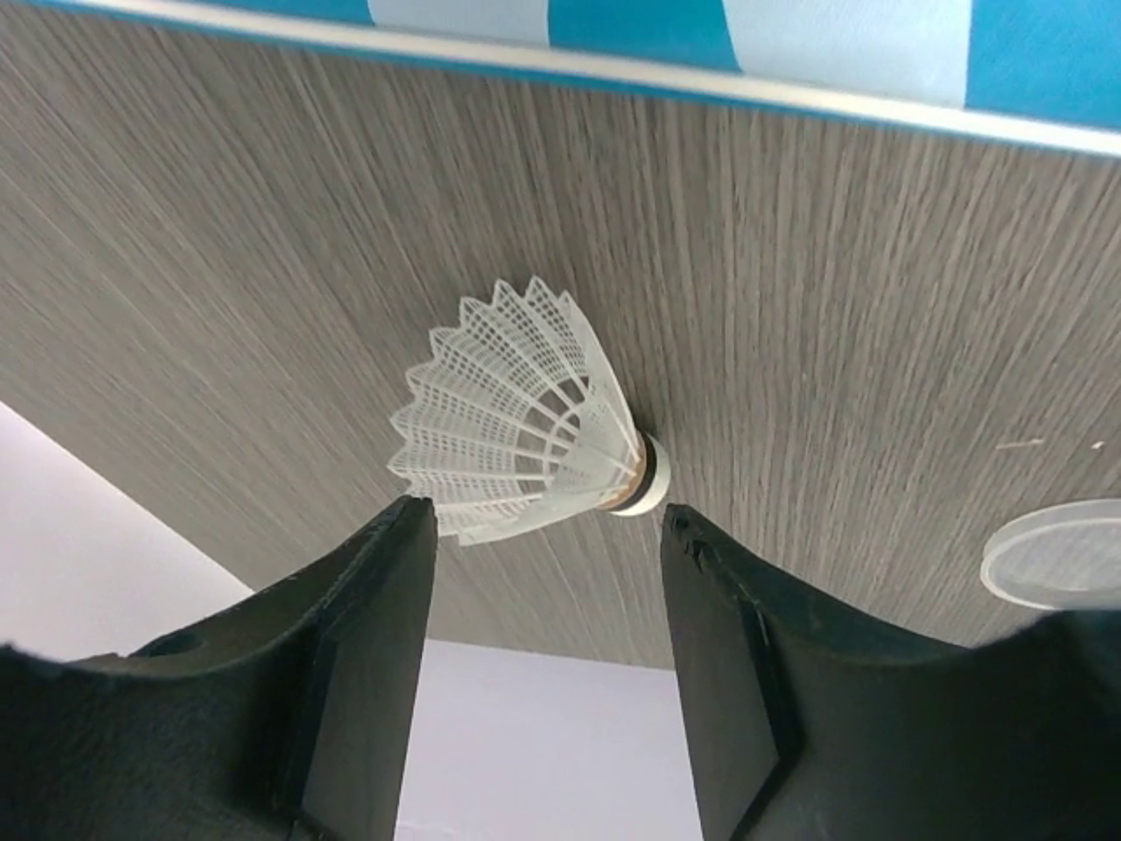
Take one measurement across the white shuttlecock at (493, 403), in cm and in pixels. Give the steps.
Real span: about 5.8 cm
Opposite edges: (449, 328), (561, 520)
Span in pixels = sqrt((561 - 449)^2 + (520 - 328)^2) = 222 px
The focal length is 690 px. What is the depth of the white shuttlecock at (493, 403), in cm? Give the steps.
Depth = focal length * real span / span in pixels = 690 * 5.8 / 222 = 18.0 cm
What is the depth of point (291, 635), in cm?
7.4
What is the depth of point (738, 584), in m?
0.09
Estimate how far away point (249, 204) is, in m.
0.17
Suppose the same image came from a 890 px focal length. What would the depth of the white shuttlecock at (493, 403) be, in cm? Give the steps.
Depth = focal length * real span / span in pixels = 890 * 5.8 / 222 = 23.3 cm
